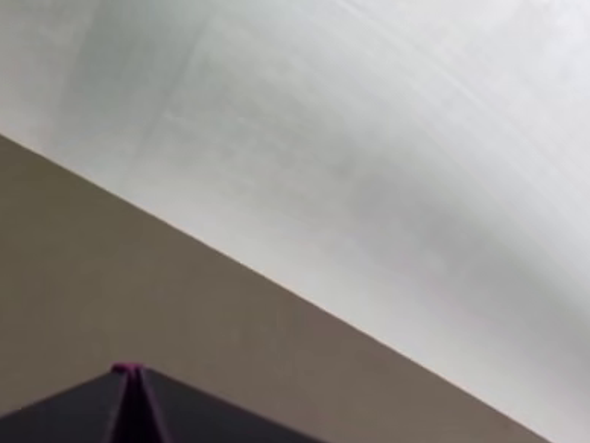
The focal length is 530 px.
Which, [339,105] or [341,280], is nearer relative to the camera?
[339,105]

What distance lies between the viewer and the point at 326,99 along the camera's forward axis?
15.81 inches

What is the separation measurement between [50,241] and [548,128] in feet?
1.307

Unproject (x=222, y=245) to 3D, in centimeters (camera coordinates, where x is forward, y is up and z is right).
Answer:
(47.9, -2.2, -6.6)

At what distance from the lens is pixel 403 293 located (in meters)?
0.508

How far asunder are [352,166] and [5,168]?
0.271m

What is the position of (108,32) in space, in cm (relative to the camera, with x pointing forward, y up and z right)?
(36.1, 14.5, -13.3)

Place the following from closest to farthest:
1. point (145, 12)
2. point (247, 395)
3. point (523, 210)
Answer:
point (247, 395) → point (145, 12) → point (523, 210)

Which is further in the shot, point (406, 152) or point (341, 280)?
point (341, 280)

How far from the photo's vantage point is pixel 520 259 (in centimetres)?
48.7

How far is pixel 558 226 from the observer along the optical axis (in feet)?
1.525

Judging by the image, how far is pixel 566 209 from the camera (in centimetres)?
45.5

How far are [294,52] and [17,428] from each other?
0.357 m

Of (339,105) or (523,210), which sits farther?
(523,210)

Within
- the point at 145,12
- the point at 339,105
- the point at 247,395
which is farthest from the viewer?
the point at 339,105

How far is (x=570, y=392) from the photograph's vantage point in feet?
1.948

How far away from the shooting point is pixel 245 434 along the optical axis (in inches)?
2.49

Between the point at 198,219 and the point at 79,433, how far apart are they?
0.408 metres

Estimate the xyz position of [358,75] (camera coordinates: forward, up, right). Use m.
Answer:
(0.390, 0.109, 0.052)

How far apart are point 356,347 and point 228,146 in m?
0.190

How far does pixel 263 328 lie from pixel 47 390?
0.163 meters

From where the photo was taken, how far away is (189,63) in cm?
38.1

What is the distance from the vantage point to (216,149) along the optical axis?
0.425 meters
